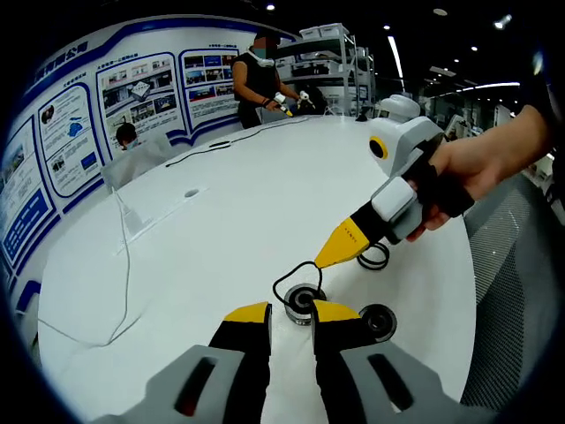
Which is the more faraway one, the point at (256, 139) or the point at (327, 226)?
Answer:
The point at (256, 139)
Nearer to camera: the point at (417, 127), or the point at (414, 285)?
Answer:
The point at (417, 127)
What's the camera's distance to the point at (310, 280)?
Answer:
209 mm
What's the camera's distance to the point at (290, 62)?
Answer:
1992 mm
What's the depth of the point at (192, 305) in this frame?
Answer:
188 mm
